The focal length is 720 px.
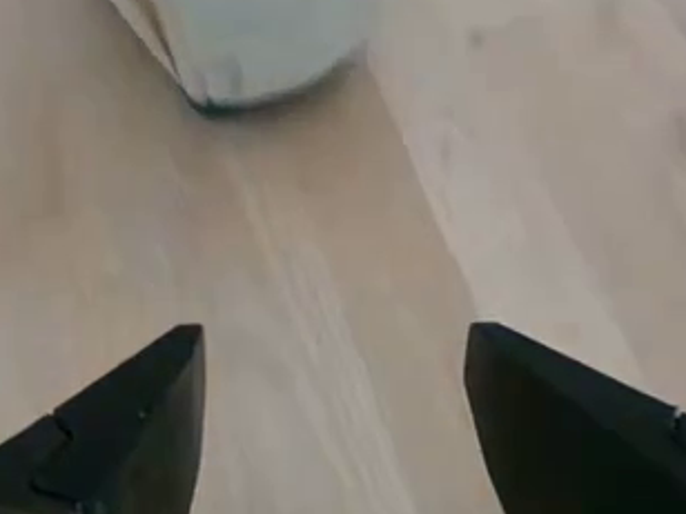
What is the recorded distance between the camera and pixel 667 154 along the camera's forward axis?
312 millimetres

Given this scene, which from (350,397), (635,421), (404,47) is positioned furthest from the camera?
(404,47)

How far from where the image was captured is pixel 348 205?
0.290 metres

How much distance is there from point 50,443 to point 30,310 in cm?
21.8

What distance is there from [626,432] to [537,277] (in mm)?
217

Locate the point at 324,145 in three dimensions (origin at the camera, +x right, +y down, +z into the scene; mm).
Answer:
(-9, -47, 300)

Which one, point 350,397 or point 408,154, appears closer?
point 350,397

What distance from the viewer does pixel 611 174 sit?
306mm

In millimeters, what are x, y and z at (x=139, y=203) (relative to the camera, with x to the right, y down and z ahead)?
(-83, -22, 284)

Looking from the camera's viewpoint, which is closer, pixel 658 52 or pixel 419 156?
pixel 419 156

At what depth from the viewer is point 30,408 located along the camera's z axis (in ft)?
0.815

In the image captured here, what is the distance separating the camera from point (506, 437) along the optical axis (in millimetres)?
95

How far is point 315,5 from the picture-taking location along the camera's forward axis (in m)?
0.243

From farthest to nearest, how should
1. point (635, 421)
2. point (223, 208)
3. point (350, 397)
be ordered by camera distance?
point (223, 208) > point (350, 397) > point (635, 421)

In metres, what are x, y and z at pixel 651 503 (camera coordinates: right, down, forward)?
(0.027, 0.022, 0.068)

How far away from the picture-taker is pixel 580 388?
0.277 feet

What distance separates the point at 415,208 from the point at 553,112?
0.254 ft

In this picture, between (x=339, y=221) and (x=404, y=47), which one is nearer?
(x=339, y=221)

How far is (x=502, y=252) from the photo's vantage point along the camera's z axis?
28.7cm

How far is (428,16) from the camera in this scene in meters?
0.332

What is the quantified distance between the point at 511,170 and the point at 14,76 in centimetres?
21.9

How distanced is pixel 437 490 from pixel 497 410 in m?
0.164

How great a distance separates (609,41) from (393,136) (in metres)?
0.113
